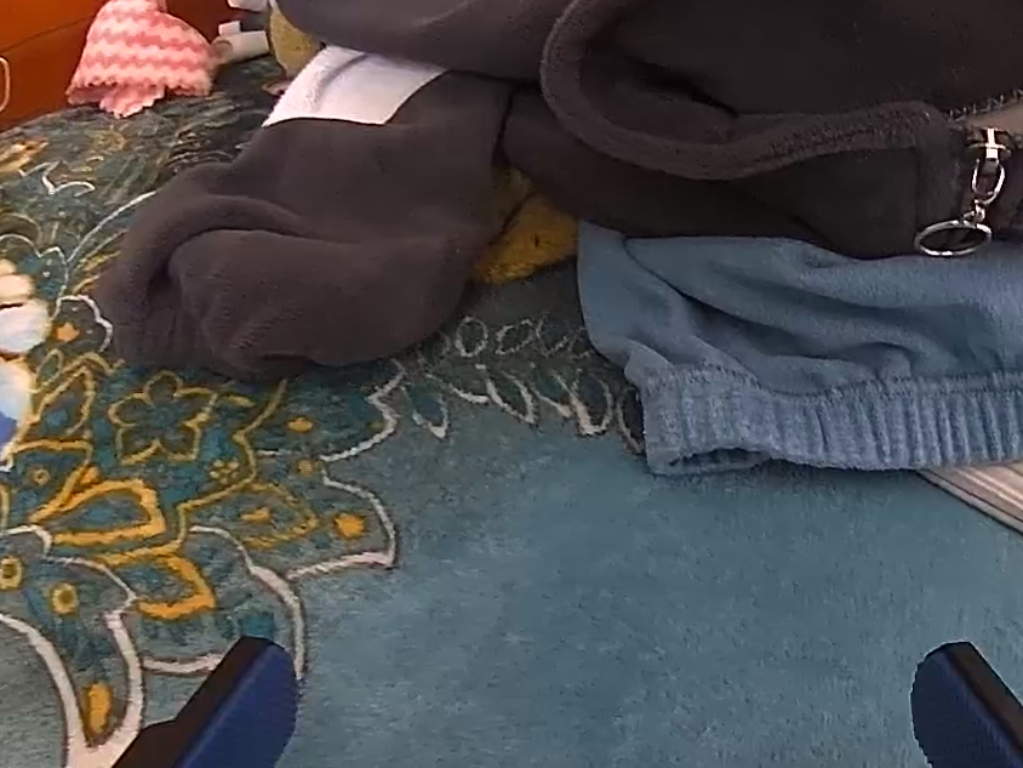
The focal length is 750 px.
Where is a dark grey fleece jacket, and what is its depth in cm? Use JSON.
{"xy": [828, 44], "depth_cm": 14.1}
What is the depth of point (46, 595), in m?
0.139
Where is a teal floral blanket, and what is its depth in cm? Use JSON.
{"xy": [464, 663], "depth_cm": 14.4}
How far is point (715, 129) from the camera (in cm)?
16.3
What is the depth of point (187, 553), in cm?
15.5
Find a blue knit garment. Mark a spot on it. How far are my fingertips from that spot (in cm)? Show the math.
Where the fingertips would meet: pixel (595, 616), depth ≈ 13.1 cm
Blue knit garment: pixel (852, 347), depth ≈ 19.1 cm
Ahead = object depth - fingertip depth = 19.1 - 13.1 = 6.0 cm
Right of the fingertips ≈ 6.8 cm
Down from the fingertips ≈ -5.4 cm
Straight-line distance = √(ahead² + right² + down²) = √(6.0² + 6.8² + (-5.4)²) = 10.6 cm
